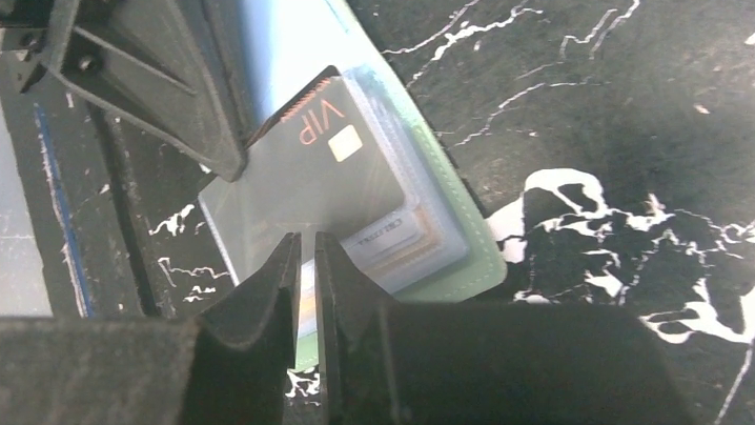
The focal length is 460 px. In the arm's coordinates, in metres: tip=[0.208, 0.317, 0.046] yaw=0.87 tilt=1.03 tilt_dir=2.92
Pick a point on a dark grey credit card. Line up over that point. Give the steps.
Dark grey credit card: pixel (317, 183)
Spot straight below the gripper: (360, 230)
Offset right in the image ≈ -0.006 m
Offset up in the image ≈ 0.018 m
Image right, in the arm's axes = (cos(yaw), sin(yaw)) = (cos(0.87), sin(0.87)) = (0.645, 0.764)
Image up, in the arm's axes = (-sin(yaw), cos(yaw)) = (-0.764, 0.645)
Move = offset right · image right + offset up · image up = -0.006 · (0.645, 0.764) + 0.018 · (-0.764, 0.645) = (-0.018, 0.007) m
Target = tip + move = (0.208, 0.317) + (-0.018, 0.007) = (0.190, 0.324) m
Distance to move = √((-0.018)² + 0.007²) = 0.019 m
Lined up before moving (within 0.02 m)? 0.019 < 0.02, so yes
